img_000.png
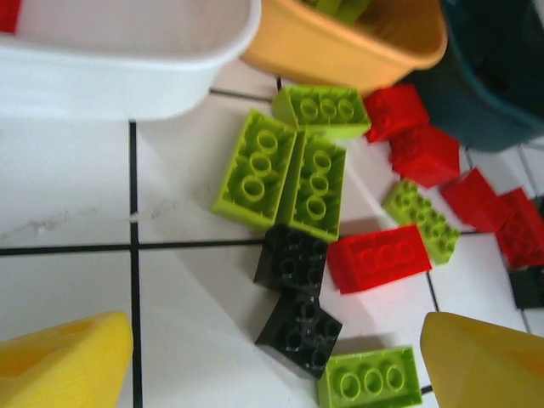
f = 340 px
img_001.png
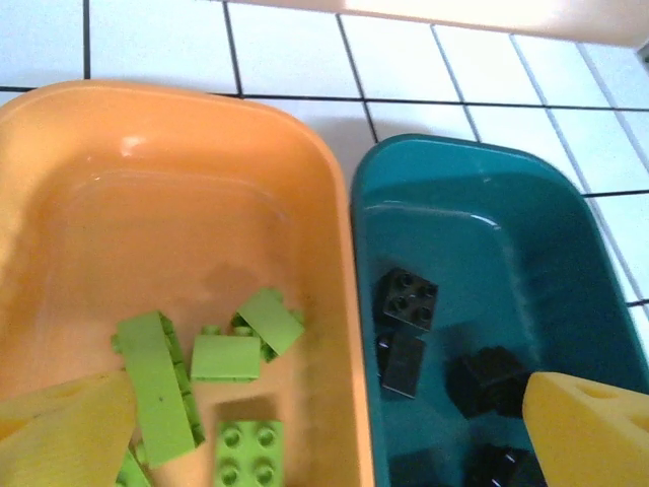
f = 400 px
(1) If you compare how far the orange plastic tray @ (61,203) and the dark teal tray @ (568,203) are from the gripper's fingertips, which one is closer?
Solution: the orange plastic tray
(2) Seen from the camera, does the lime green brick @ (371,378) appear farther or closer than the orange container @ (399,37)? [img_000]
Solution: closer
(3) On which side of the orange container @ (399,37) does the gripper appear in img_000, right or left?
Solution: left
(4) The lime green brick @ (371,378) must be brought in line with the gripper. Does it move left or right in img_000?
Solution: left
